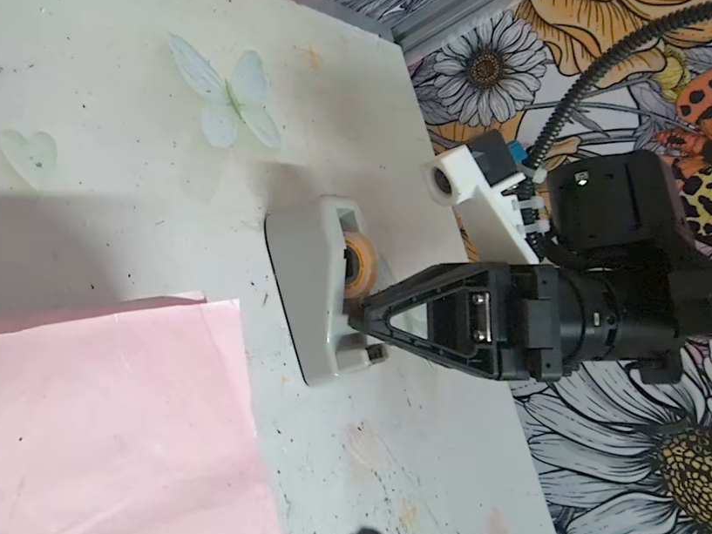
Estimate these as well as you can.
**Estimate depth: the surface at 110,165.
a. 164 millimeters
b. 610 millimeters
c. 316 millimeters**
c

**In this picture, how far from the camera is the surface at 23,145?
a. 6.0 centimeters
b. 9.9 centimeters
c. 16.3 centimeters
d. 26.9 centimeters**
d

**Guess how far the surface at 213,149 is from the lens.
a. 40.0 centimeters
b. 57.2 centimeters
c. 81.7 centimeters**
a

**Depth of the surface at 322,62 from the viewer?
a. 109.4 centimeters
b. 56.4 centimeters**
b

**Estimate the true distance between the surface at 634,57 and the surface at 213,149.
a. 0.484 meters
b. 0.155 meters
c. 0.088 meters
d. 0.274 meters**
a

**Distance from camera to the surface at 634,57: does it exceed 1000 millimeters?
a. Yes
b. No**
b

